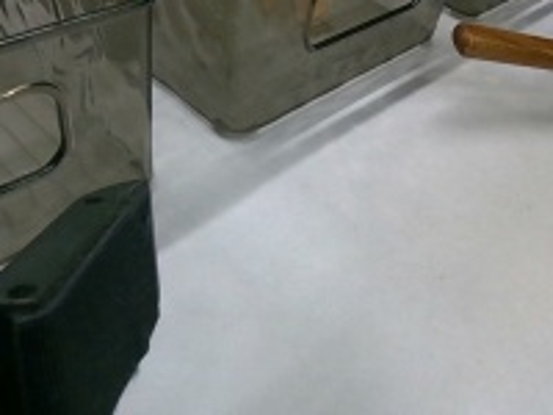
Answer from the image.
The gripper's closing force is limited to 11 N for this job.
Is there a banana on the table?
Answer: No, there is no banana in view.
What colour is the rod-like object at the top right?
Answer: Brown
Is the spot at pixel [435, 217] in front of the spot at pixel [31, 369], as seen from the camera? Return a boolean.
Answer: false
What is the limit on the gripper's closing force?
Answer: 11 N
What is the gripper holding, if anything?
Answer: Nothing that can be seen
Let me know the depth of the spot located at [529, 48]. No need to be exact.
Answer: Depth: 27cm.
